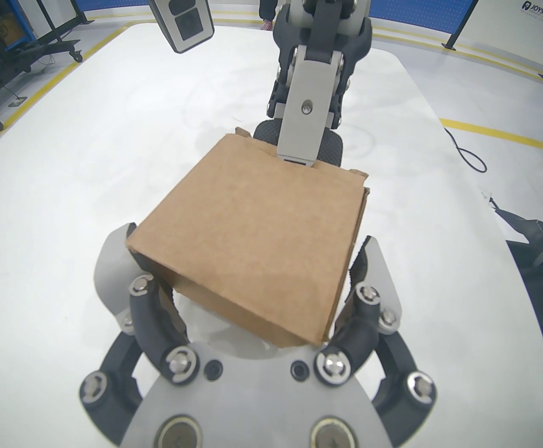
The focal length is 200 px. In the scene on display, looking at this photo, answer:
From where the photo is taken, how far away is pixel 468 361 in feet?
0.45

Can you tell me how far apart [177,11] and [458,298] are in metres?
0.30

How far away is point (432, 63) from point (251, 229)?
2906 mm

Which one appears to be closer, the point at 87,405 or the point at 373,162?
the point at 87,405

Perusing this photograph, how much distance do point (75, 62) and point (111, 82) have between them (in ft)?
7.80

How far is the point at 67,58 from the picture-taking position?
1.72 metres

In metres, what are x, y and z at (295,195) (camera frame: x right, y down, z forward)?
(0.017, -0.015, 0.097)

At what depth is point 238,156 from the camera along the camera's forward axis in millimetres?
109

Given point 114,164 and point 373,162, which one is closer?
point 114,164

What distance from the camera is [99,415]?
5.5cm

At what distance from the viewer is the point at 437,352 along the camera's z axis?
138mm

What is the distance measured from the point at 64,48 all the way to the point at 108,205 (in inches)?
103.31

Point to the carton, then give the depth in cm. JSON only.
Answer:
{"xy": [263, 200], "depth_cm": 9.4}

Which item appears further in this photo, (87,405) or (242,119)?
(242,119)

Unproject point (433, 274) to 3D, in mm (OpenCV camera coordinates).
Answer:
(152, 40, 169)

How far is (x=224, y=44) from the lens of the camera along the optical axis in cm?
37.5

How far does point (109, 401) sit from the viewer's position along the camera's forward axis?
5.7 centimetres

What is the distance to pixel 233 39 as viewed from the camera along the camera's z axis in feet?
1.27
